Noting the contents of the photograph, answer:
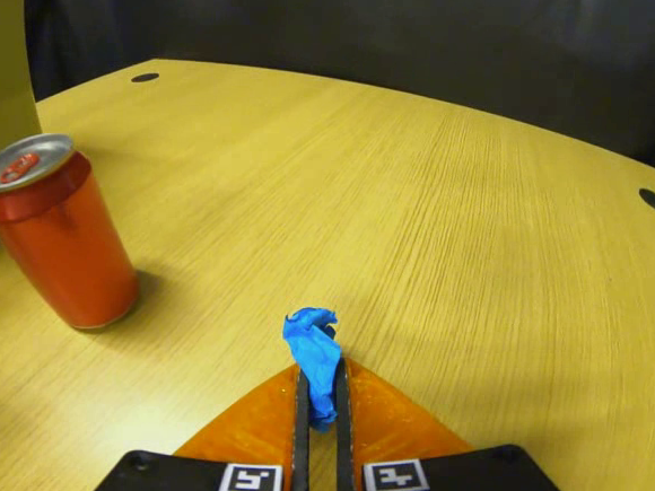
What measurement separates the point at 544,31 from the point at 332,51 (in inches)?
13.47

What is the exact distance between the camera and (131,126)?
0.39 meters

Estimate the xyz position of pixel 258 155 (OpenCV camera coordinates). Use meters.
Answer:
(-0.069, -0.100, 0.338)

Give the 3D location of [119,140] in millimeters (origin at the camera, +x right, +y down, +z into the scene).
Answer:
(-251, -136, 357)

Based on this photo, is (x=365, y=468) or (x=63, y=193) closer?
(x=365, y=468)

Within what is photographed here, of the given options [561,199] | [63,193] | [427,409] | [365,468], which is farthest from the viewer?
[561,199]

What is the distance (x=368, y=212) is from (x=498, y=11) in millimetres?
394

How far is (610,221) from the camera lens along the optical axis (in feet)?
0.91

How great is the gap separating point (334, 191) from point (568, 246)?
20.9 cm

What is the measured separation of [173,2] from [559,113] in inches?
30.17

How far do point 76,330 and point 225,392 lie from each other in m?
0.10

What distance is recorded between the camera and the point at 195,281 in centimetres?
21.0

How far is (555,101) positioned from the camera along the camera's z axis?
1.331ft

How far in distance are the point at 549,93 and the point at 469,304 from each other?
1.379ft

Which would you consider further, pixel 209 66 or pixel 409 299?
pixel 209 66

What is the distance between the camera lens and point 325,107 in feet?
1.45

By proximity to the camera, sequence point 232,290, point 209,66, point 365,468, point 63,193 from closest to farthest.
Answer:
point 365,468 < point 63,193 < point 232,290 < point 209,66

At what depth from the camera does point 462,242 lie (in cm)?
25.1

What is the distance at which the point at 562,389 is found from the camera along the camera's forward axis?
15.6 centimetres

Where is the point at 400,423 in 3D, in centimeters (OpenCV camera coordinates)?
(2.3, 6.4, 9.7)

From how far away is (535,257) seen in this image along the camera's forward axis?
23.8cm

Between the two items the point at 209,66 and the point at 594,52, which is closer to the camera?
the point at 594,52

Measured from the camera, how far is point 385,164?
335 millimetres
